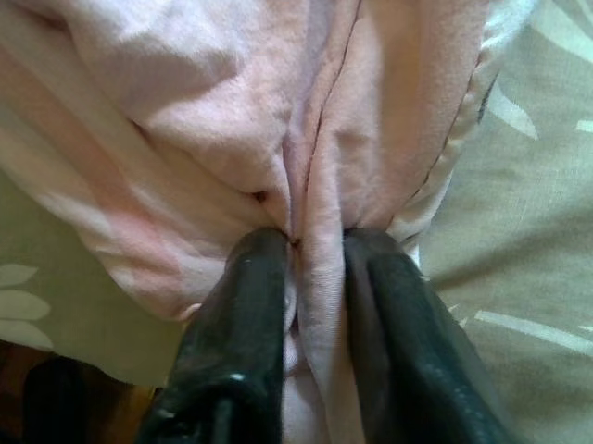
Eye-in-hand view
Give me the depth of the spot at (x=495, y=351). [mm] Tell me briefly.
Close to 97 millimeters.
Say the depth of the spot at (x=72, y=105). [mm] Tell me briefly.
Somewhere near 74 millimeters.
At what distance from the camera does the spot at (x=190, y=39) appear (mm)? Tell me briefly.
The spot at (x=190, y=39) sits about 64 millimeters away.
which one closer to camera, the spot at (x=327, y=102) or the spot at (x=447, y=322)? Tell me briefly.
Should be the spot at (x=447, y=322).
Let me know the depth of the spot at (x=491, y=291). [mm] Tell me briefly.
99 millimeters from the camera.
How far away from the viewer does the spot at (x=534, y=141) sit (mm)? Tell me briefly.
Its depth is about 99 millimeters.
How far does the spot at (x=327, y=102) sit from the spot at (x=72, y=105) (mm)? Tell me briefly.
Around 52 millimeters.
